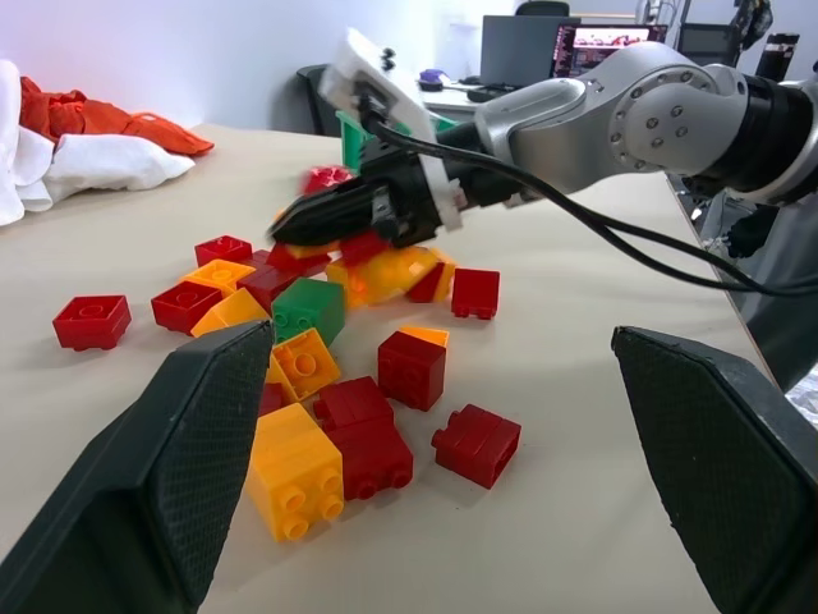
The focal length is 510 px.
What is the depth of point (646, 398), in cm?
8.8
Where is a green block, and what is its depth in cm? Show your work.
Pixel: (311, 303)
Endpoints: (272, 308), (343, 314)
Apparent size = sqrt((343 - 272)^2 + (314 - 308)^2) = 71 px
Real size ≈ 4.3 cm
Distance from the camera = focal length * real size / apparent size = 510 * 4.3 / 71 = 30.9 cm
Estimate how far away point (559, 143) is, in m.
0.26
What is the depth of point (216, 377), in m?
0.07
